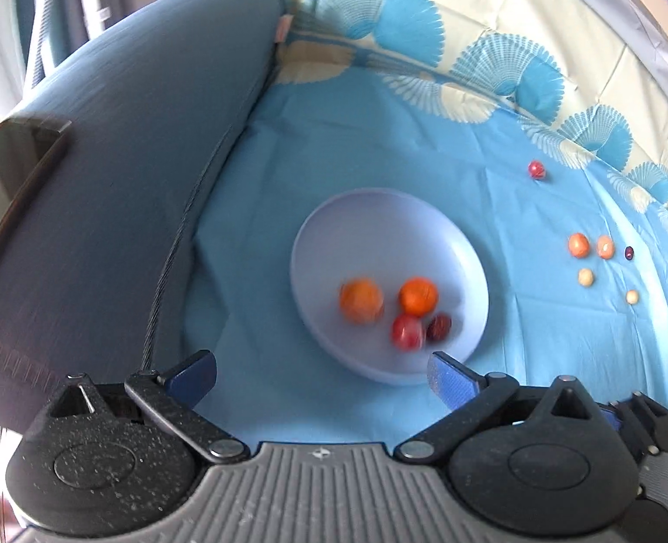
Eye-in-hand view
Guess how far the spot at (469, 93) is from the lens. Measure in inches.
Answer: 21 inches
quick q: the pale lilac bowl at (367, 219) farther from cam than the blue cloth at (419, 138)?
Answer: no
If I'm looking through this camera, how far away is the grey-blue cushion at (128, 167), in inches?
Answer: 7 inches
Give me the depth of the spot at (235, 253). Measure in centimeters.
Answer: 29 centimeters
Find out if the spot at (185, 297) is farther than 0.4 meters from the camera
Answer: no
